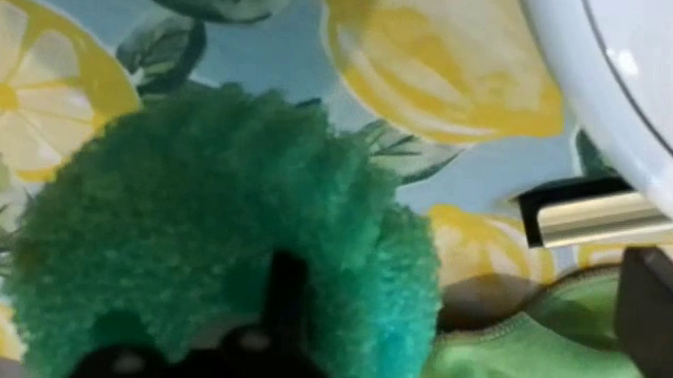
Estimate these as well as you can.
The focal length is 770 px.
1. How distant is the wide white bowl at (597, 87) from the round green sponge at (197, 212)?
about 7.9 cm
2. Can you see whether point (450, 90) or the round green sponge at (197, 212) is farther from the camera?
point (450, 90)
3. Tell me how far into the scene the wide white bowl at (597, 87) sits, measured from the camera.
about 14.3 cm
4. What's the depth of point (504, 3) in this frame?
about 21.4 cm
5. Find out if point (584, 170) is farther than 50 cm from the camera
nope
